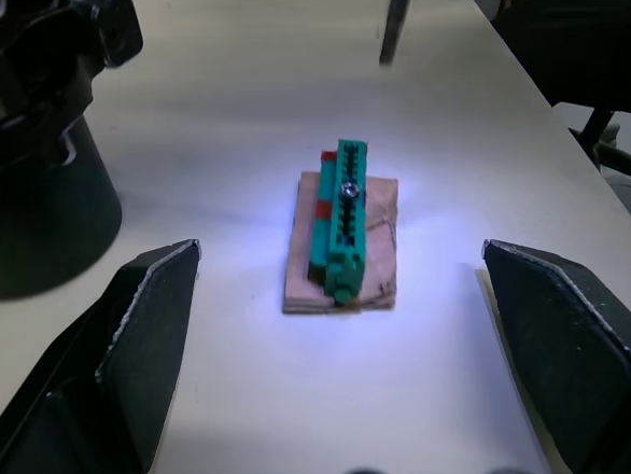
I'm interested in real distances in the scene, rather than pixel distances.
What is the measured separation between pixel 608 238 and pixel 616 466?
0.267 feet

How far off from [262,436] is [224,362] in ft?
0.06

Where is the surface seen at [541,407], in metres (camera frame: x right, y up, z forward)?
(0.041, -0.031, 0.077)

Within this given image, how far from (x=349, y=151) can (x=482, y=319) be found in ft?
0.18

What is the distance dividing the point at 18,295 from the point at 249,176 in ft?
0.24

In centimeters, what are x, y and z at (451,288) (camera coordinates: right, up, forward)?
(3.6, -1.3, 11.2)

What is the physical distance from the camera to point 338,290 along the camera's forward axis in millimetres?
101

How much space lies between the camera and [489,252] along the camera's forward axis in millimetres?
99

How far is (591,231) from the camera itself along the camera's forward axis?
0.13 meters

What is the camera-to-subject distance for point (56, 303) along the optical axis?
10.8 centimetres

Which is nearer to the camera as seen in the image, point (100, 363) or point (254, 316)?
point (100, 363)

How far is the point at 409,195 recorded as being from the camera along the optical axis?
0.442ft

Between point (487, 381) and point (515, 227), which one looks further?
point (515, 227)

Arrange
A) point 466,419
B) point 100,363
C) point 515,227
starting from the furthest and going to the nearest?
point 515,227 > point 466,419 > point 100,363

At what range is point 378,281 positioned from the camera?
0.11 m

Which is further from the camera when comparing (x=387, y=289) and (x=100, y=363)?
(x=387, y=289)

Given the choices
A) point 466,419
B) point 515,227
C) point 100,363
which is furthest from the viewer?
point 515,227

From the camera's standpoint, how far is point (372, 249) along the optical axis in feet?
0.38

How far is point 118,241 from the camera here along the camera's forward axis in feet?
0.40

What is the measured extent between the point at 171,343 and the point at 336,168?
61 millimetres

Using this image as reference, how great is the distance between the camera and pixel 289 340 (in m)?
0.10

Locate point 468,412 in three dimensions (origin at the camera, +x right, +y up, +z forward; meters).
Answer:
(0.032, -0.037, 0.091)
